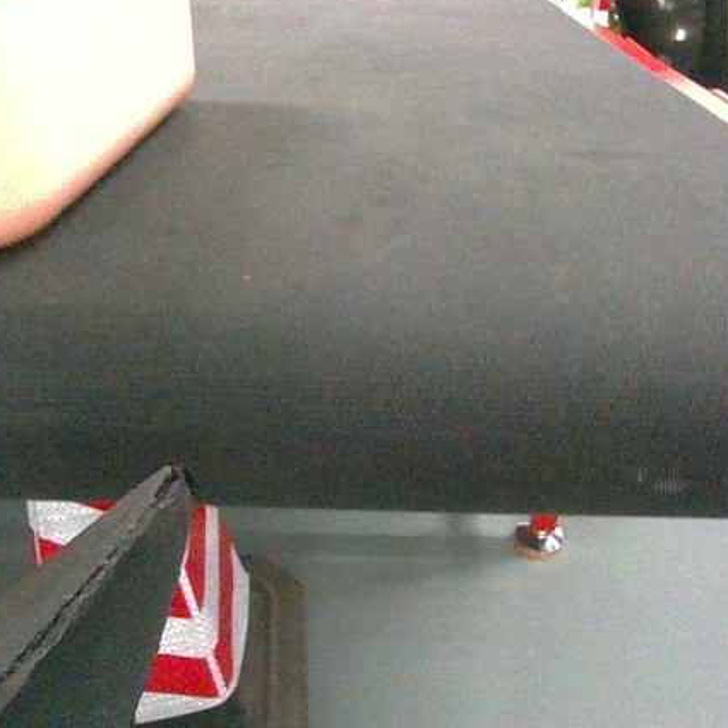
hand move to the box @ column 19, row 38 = left by 15 centimetres, then up by 4 centimetres, then forward by 18 centimetres
